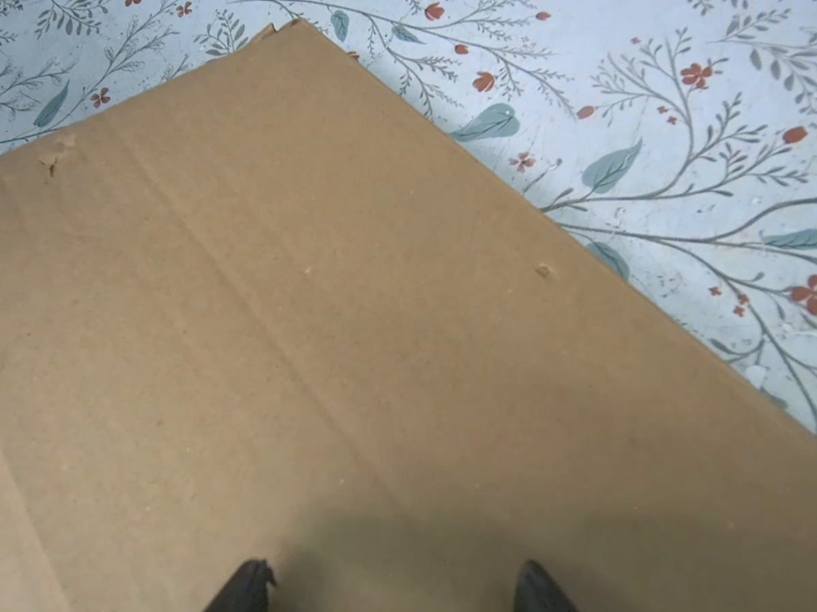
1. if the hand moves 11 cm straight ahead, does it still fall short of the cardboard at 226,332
No
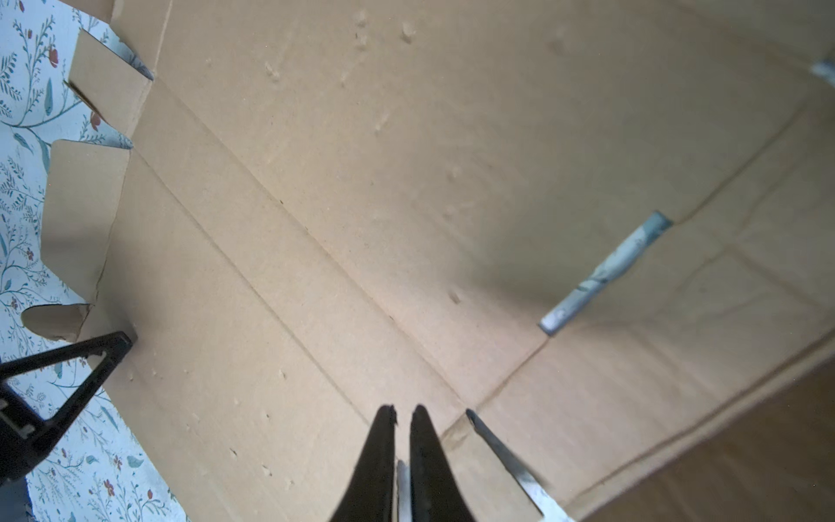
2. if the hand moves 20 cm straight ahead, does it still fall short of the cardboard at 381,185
No
